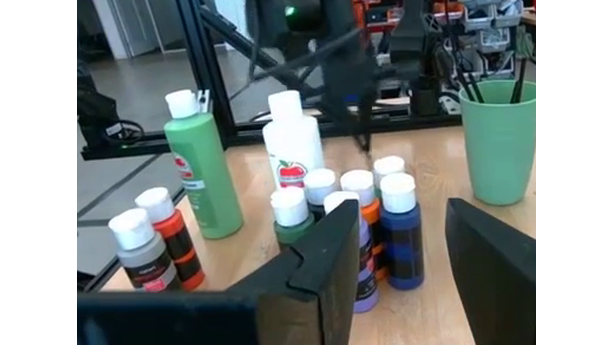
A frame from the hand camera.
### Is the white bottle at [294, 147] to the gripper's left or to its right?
left

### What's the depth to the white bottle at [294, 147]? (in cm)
32.6 cm

